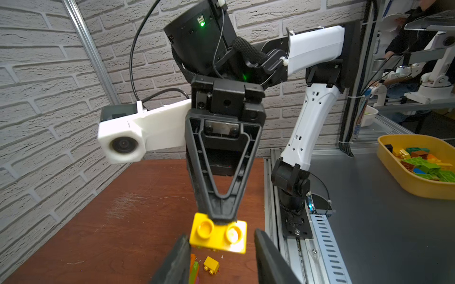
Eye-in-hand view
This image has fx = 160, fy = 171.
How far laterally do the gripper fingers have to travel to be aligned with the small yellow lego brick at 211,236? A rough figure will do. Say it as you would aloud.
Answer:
Seven millimetres to the left.
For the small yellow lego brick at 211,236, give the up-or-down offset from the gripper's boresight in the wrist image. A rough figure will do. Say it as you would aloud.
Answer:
Six millimetres up.
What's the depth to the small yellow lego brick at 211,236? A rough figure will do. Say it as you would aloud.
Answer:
Eighty-nine millimetres.
